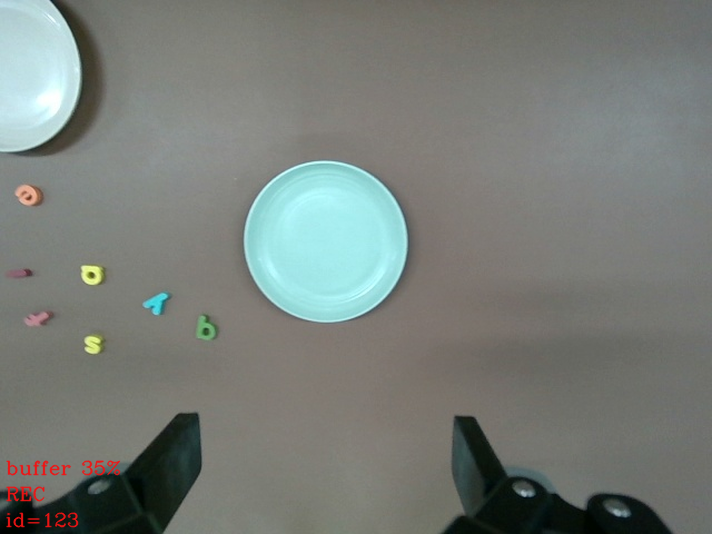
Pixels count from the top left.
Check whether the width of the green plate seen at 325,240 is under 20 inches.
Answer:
yes
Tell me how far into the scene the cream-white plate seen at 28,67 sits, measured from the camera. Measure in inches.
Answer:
approx. 20.5 inches
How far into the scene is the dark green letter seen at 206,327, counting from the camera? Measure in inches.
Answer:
approx. 22.5 inches
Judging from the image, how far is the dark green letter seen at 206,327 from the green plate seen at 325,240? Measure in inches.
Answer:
approx. 7.8 inches
